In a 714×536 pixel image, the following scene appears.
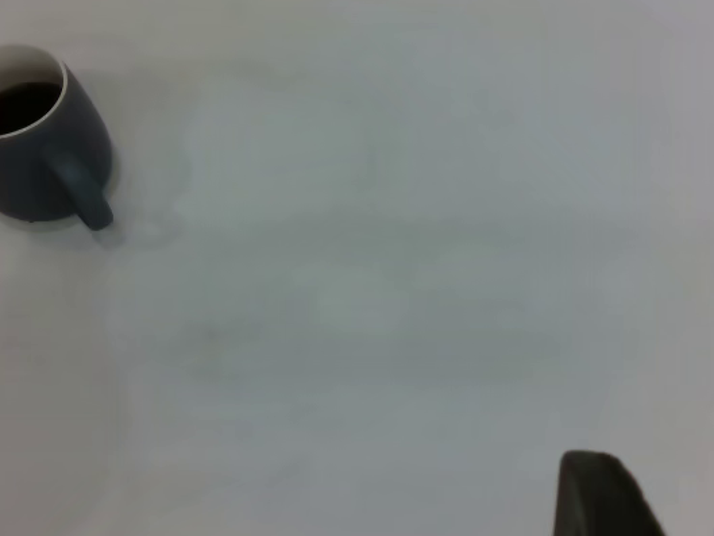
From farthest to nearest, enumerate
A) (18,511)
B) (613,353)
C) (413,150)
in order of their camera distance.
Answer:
(413,150), (613,353), (18,511)

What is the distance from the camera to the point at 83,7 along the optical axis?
65.7 cm

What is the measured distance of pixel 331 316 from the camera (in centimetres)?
52.2

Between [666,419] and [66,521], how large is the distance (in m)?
0.350

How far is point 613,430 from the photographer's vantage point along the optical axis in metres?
0.487

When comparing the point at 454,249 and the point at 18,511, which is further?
the point at 454,249

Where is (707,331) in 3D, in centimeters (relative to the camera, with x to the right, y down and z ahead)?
(21.9, 4.0, 52.1)

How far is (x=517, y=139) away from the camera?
59.6 centimetres

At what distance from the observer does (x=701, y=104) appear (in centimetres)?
61.4

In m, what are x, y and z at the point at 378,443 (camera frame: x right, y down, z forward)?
(0.013, 0.103, 0.481)

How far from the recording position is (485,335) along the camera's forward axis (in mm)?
517

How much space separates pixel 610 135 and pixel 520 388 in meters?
0.212

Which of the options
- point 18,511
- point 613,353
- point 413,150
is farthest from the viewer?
point 413,150

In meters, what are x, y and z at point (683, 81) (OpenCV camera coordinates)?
(0.243, -0.139, 0.625)

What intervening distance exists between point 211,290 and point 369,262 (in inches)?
4.13

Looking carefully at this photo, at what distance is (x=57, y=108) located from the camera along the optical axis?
502mm

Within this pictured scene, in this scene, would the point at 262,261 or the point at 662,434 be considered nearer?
the point at 662,434

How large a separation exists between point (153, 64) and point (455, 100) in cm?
23.0

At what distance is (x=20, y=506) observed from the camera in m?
0.460

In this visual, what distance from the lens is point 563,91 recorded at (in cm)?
61.9

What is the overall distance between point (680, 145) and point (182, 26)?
1.260 feet

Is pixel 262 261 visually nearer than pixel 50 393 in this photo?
No

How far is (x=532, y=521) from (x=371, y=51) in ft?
1.201
